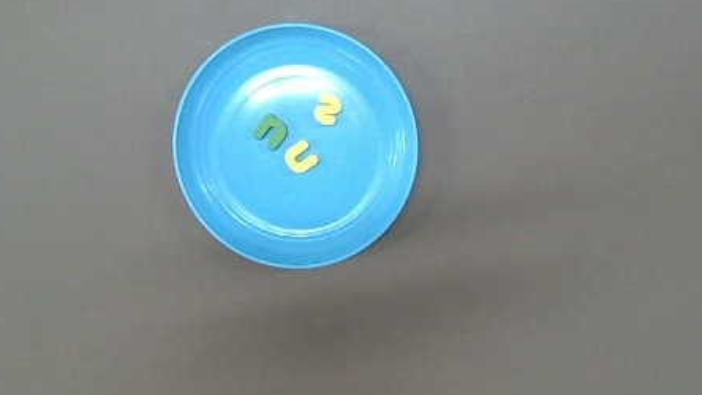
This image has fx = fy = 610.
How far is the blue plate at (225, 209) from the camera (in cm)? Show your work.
Real size ≈ 19.9 cm
Edges: (173, 146), (419, 146)
Apparent size = 419 - 173 = 246 px
Depth = focal length × real size / apparent size = 610 × 19.9 / 246 = 49.3 cm
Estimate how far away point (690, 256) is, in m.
0.526
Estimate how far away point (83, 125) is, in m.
0.516
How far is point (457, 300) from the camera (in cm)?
53.6
